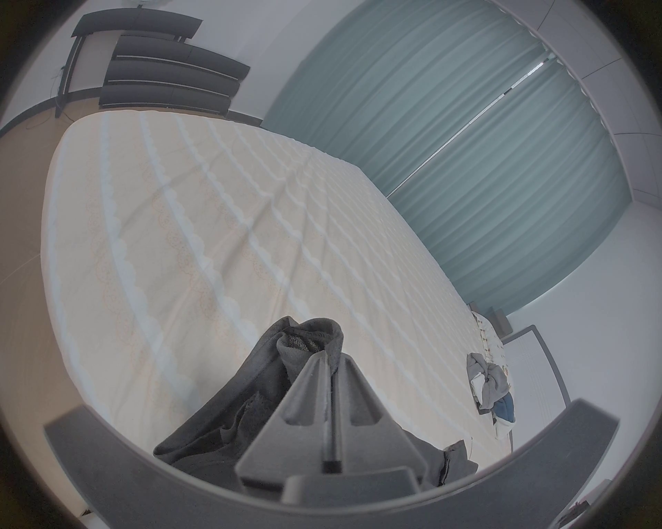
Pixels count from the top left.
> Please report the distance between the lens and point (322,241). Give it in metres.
0.332
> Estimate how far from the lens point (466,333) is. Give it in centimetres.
74.8
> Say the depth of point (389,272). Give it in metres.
0.460
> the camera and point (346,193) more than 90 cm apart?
Nope.
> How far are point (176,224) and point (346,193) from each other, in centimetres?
55.5
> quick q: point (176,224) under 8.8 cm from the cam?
Nope.
